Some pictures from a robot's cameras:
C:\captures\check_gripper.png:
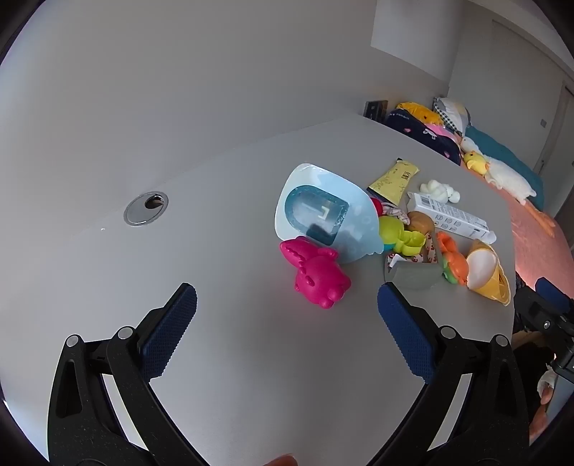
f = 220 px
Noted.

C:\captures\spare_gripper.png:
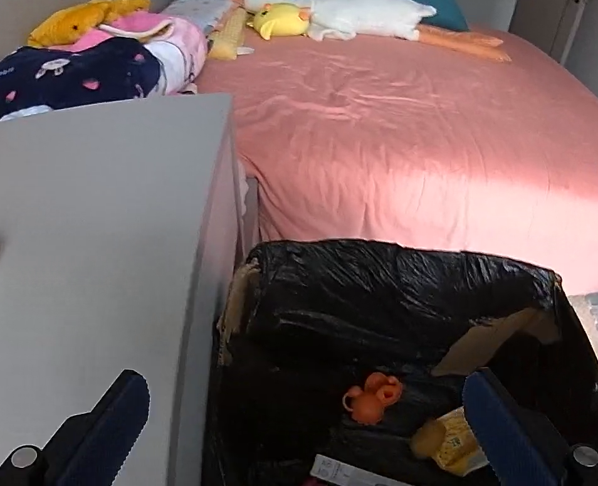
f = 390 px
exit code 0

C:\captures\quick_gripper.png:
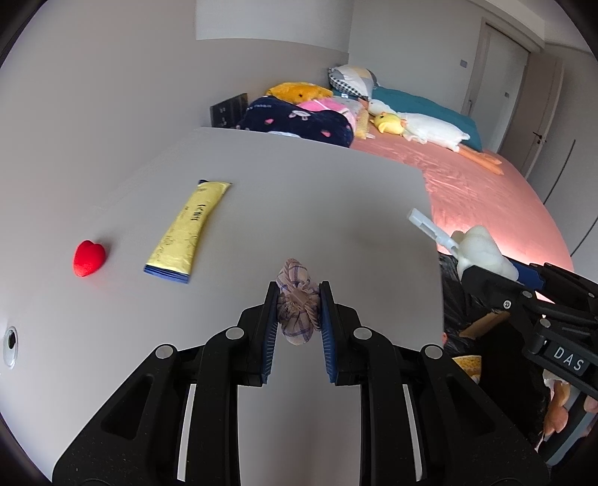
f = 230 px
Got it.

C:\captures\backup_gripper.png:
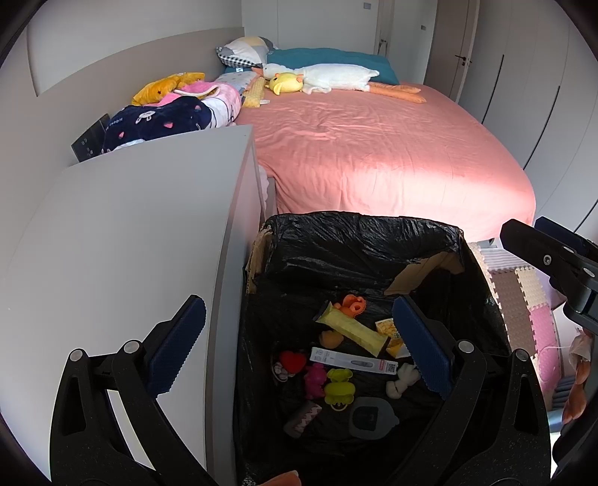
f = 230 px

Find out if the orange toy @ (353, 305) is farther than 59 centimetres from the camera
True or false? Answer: False.
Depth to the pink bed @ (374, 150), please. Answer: 80.0 centimetres, roughly.
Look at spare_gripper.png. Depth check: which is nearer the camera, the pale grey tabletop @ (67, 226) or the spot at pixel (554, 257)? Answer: It's the pale grey tabletop @ (67, 226).
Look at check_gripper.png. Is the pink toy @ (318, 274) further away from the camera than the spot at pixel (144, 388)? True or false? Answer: True.
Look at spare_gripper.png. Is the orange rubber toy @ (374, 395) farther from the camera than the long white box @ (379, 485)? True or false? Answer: True.
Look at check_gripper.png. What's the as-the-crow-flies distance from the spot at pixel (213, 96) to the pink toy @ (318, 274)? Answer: Approximately 26.8 centimetres.
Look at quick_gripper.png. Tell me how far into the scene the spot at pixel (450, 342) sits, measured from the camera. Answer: Maybe 43.1 centimetres.
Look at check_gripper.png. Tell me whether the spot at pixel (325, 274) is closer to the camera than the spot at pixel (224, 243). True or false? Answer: True.
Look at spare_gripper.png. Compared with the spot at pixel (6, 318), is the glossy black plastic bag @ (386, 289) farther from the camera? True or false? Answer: True.
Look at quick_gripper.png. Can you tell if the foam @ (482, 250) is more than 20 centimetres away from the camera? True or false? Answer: False.
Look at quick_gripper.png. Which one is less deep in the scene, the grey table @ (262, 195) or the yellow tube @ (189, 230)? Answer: It looks like the yellow tube is nearer.
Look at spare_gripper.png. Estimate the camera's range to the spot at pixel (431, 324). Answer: About 38.8 centimetres.
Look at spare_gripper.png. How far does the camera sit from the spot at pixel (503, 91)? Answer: The camera is 110.3 centimetres from the spot at pixel (503, 91).
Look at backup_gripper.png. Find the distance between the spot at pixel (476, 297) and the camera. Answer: Its depth is about 25.2 centimetres.
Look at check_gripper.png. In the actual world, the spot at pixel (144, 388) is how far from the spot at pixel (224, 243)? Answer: The distance is about 17.7 centimetres.
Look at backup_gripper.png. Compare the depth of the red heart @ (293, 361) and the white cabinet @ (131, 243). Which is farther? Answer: I'd go with the red heart.
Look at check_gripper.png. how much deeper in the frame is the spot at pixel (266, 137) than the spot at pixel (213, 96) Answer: Around 12.5 centimetres deeper.
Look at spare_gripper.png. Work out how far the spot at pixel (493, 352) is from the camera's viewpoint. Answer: I'd estimate 43.5 centimetres.
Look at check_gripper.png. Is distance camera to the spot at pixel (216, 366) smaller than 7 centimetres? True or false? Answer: False.
